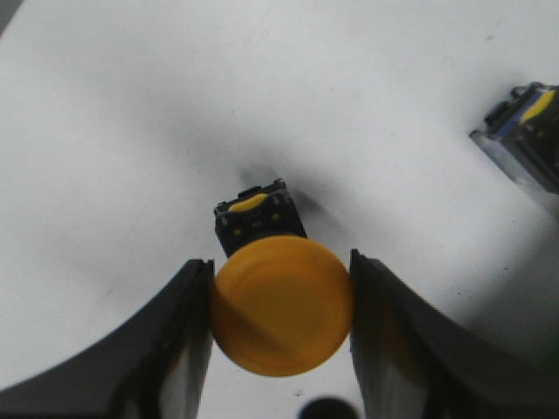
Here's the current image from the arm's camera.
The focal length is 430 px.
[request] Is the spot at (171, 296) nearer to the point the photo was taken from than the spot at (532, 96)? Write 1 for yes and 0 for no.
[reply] 1
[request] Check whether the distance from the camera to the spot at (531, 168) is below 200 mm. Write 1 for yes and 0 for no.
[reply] 1
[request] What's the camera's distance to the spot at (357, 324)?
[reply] 122 mm
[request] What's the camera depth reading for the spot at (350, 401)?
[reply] 221 mm
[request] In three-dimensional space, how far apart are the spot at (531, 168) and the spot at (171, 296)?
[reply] 148 mm
